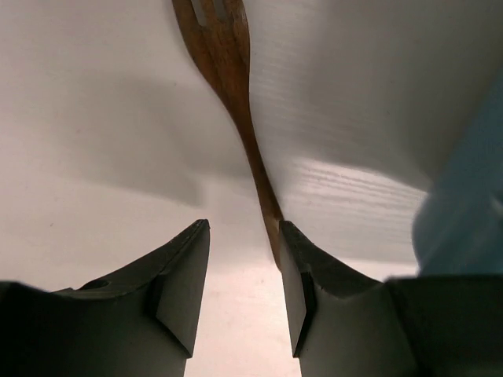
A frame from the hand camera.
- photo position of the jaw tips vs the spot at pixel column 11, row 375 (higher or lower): higher
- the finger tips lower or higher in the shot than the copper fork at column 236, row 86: lower
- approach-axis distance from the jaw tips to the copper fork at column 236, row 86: 31 millimeters
